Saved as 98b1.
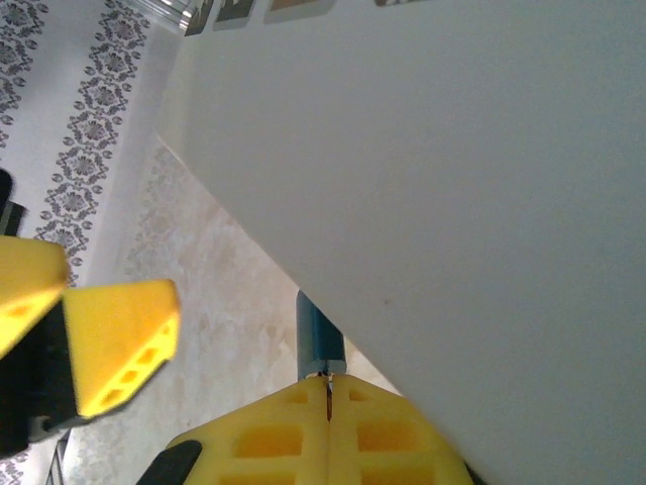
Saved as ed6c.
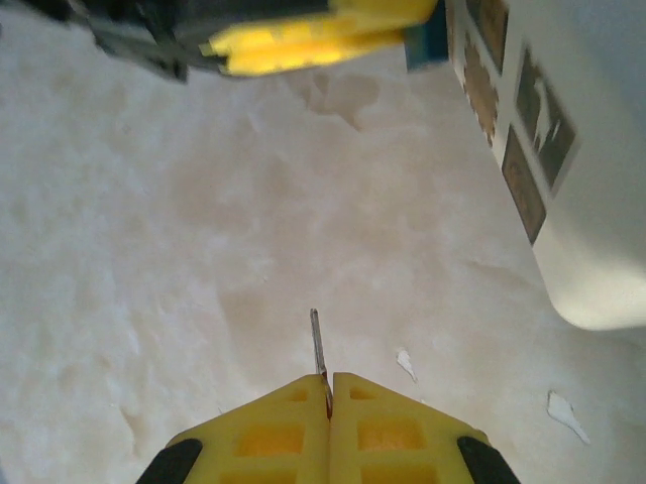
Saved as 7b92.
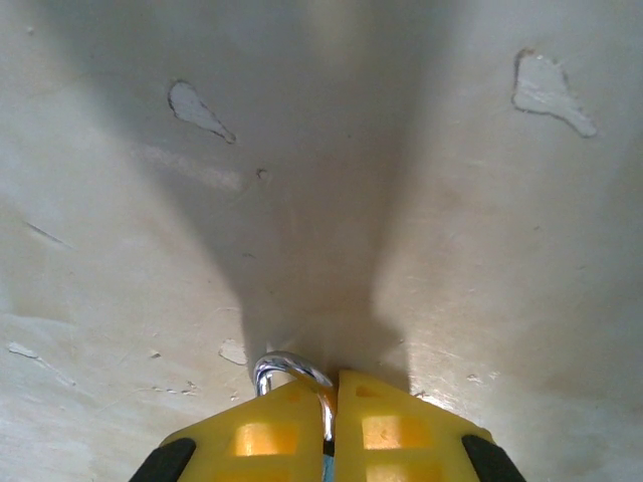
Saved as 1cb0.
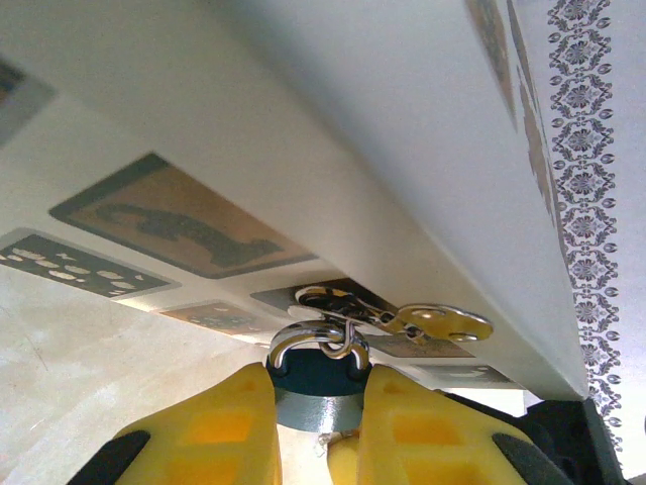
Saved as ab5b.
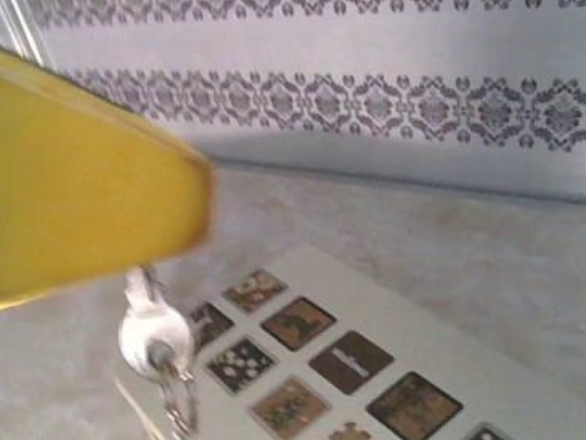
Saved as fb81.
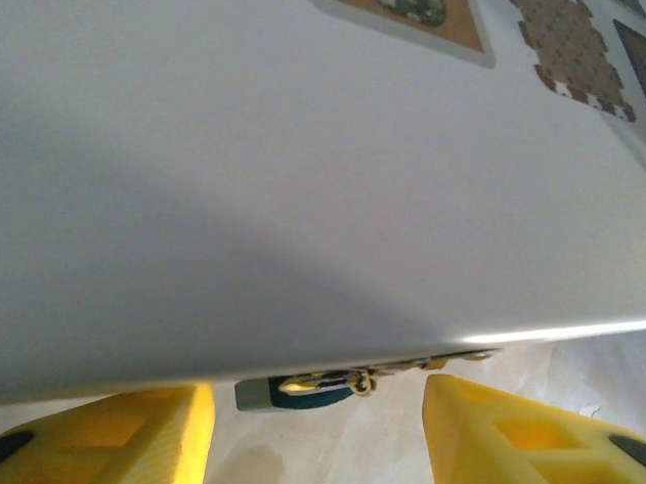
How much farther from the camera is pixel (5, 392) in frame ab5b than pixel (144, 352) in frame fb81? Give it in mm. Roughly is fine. 501 millimetres
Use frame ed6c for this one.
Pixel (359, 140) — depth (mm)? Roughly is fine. 185 millimetres
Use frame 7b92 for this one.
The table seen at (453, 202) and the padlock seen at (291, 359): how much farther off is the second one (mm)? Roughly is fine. 22 millimetres
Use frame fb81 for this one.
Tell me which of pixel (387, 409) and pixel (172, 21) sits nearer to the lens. pixel (172, 21)
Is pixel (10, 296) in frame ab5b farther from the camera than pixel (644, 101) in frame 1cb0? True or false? false
